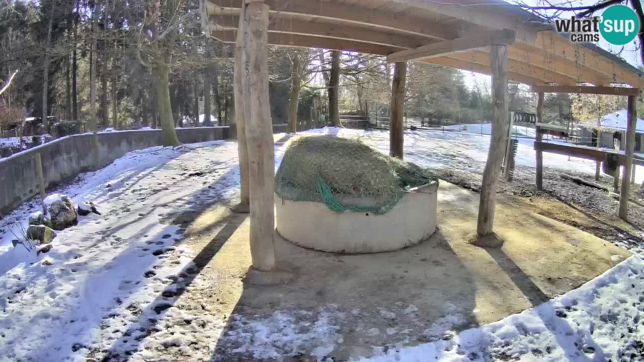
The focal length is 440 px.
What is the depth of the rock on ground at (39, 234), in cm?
587.5
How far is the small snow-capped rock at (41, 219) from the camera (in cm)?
651.6
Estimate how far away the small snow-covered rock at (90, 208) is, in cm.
764.8
